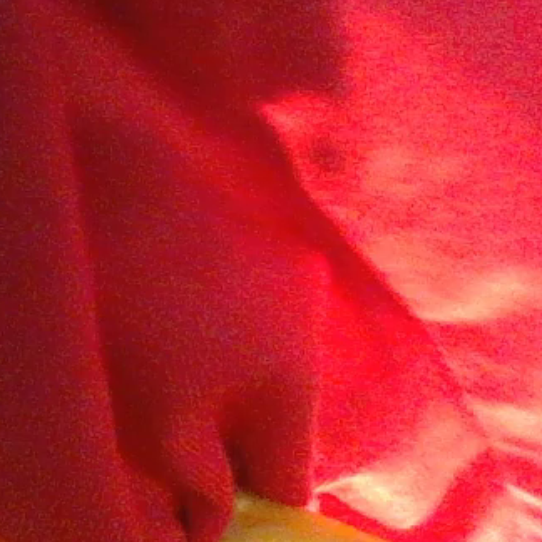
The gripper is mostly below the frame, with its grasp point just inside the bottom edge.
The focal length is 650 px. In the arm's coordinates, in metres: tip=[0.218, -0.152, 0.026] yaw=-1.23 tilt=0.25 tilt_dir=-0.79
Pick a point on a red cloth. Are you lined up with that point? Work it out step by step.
Red cloth: at (87, 206)
Going straight down, the gripper lands at: (174, 475)
Offset right in the picture ≈ -0.010 m
Offset up in the picture ≈ 0.043 m
Picture right, in the arm's axes = (cos(yaw), sin(yaw)) = (cos(-1.23), sin(-1.23)) = (0.334, -0.942)
Picture up, in the arm's axes = (-sin(yaw), cos(yaw)) = (0.942, 0.334)
Move = offset right × picture right + offset up × picture up = -0.010 × (0.334, -0.942) + 0.043 × (0.942, 0.334) = (0.037, 0.024) m
New position = tip + move = (0.218, -0.152) + (0.037, 0.024) = (0.255, -0.128) m
Length of the move = √(0.037² + 0.024²) = 0.044 m
Lined up (within 0.02 m)? 0.044 ≥ 0.02, so no
